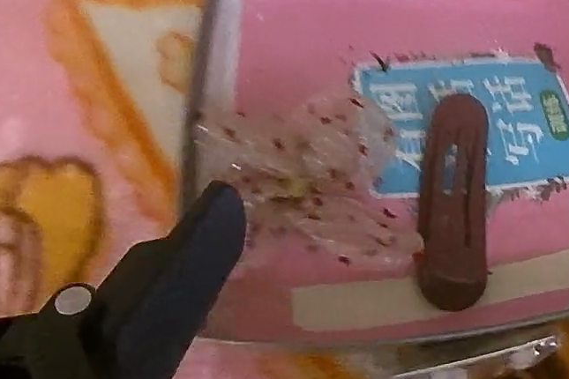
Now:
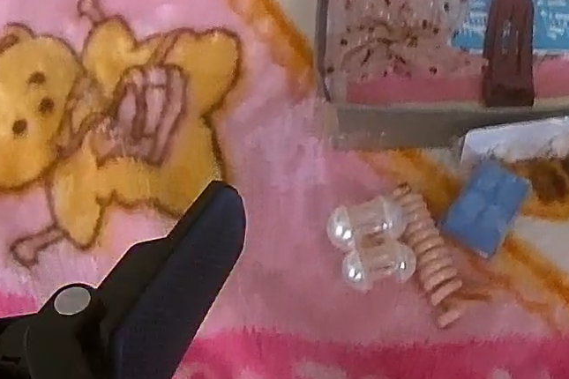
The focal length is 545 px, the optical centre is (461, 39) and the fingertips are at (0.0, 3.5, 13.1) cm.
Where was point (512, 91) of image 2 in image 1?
[457, 286]
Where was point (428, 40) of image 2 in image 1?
[338, 199]
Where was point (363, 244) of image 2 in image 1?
out of view
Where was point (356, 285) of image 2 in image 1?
out of view
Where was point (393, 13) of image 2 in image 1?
[289, 160]
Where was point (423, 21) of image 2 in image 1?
[331, 171]
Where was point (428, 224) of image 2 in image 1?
out of view
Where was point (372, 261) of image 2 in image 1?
out of view
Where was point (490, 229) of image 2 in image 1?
out of view
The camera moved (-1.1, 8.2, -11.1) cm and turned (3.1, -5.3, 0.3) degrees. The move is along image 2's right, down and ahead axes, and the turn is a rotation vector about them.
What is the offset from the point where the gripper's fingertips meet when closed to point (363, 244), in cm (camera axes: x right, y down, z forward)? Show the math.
Same point in image 1: out of view, so can't triangulate
Depth ≈ 23.2 cm
Right of the camera ≈ -4.5 cm
Down from the camera ≈ 9.3 cm
From the fingertips = (right, down, depth) − fingertips = (-4.5, 9.3, 23.2) − (0.0, 3.5, 13.1) = (-4.5, 5.8, 10.1) cm
Is that point where the fingertips would close? no
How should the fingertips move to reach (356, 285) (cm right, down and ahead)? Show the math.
Same point in image 1: out of view, so can't triangulate
Depth ≈ 23.1 cm
Right of the camera ≈ -4.9 cm
Down from the camera ≈ 11.4 cm
From the fingertips = (right, down, depth) − fingertips = (-4.9, 11.4, 23.1) − (0.0, 3.5, 13.1) = (-4.9, 7.9, 10.0) cm
Is that point where the fingertips would close? no
